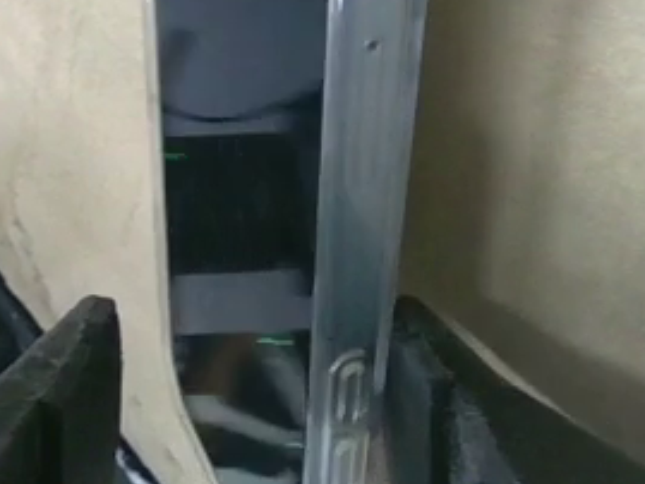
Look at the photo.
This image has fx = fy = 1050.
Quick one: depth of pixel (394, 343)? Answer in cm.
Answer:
14.2 centimetres.
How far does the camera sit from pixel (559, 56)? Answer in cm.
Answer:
12.2 centimetres.
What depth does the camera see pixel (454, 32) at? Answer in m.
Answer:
0.133 metres.
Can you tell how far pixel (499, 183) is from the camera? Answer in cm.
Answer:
13.7 centimetres.
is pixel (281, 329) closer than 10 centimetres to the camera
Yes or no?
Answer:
No.
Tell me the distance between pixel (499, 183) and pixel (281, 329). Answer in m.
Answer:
0.036 metres.
